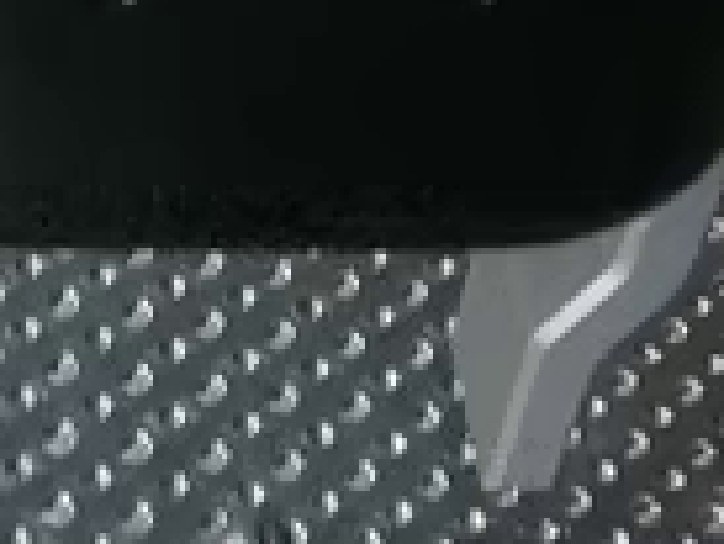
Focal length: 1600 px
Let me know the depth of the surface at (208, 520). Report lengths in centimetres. 40.1cm
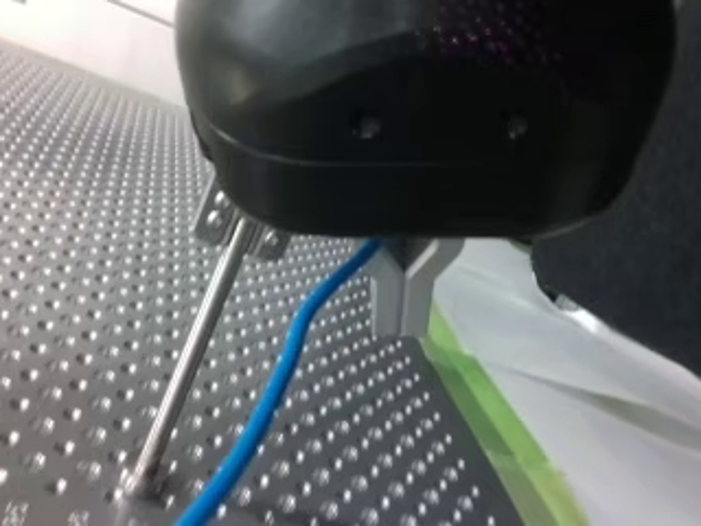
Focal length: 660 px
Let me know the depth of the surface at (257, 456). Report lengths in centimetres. 29.6cm
